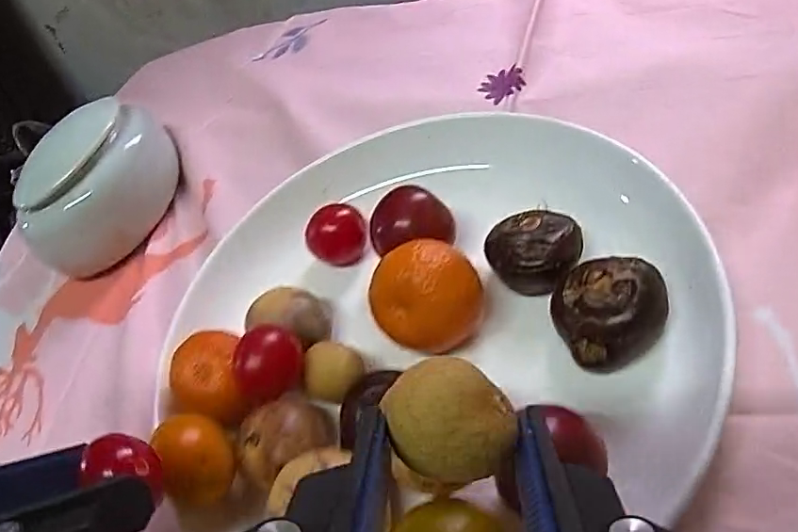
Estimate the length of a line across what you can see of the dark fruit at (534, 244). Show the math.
True size ≈ 4.0 cm
Opposite edges: (503, 281), (562, 213)
Size in pixels = sqrt((562 - 503)^2 + (281 - 213)^2) = 90 px
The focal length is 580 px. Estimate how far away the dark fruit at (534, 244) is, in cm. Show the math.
Depth = focal length * true size / size in pixels = 580 * 4.0 / 90 = 25.8 cm
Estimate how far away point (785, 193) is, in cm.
24.7
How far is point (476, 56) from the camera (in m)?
0.370
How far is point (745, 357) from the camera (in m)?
0.213
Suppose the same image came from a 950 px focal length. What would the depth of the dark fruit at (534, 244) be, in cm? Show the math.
Depth = focal length * true size / size in pixels = 950 * 4.0 / 90 = 42.2 cm
